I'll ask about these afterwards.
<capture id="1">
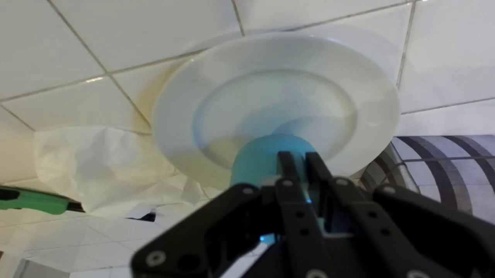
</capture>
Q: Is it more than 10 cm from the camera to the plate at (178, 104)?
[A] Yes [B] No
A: A
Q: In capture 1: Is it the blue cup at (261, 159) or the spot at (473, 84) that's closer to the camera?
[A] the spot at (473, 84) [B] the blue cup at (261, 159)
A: B
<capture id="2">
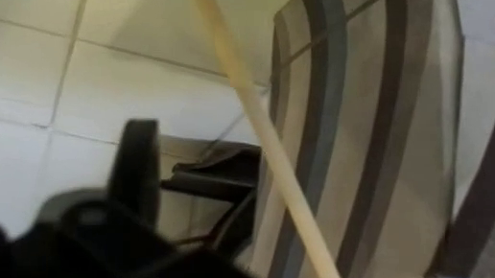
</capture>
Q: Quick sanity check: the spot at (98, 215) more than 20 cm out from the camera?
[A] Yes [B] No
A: B
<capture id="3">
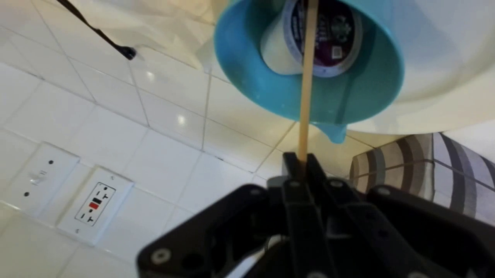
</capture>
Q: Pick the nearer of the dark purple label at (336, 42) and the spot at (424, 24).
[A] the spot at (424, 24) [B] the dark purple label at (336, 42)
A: B
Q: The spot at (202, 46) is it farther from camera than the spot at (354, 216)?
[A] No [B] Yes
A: B
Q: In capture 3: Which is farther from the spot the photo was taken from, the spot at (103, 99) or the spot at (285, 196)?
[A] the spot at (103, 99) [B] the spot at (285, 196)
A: A
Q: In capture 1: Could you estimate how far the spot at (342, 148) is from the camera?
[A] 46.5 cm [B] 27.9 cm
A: B
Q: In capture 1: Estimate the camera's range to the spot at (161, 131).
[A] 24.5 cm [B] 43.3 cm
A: A
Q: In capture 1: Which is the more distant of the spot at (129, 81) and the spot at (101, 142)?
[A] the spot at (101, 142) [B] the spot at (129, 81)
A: A
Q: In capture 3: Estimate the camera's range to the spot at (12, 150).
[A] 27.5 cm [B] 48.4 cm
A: B
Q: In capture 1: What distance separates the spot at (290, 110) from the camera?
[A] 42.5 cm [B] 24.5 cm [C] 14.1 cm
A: B
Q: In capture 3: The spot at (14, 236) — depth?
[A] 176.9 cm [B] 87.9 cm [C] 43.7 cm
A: C
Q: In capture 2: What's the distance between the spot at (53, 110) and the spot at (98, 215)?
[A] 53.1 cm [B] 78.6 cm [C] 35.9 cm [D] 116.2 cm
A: C
